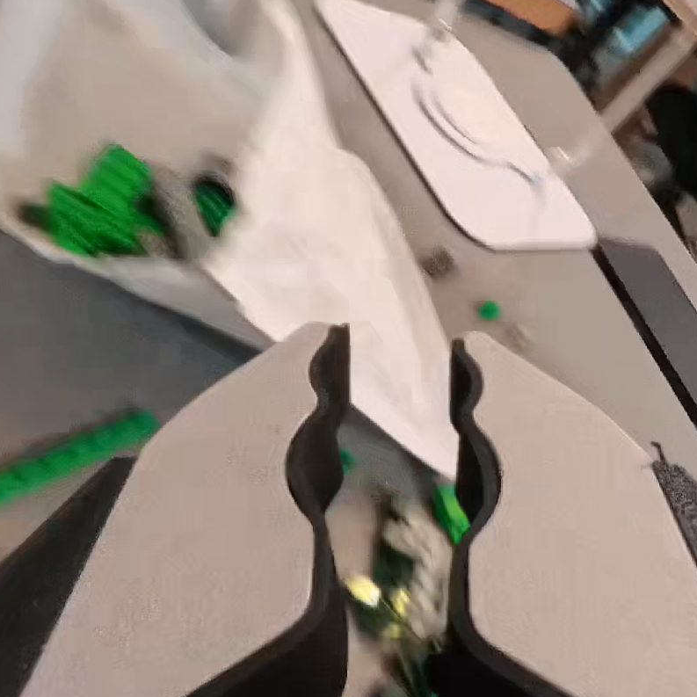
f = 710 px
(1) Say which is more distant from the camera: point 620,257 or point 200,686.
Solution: point 620,257
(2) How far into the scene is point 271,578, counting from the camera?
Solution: roughly 7.6 cm
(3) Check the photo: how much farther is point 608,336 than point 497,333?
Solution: roughly 6.9 cm
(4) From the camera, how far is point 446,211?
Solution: roughly 43.2 cm
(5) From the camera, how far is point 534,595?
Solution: roughly 7.2 cm
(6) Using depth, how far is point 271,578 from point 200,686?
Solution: roughly 1.4 cm
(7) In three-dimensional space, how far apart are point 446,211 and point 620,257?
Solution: roughly 18.9 cm
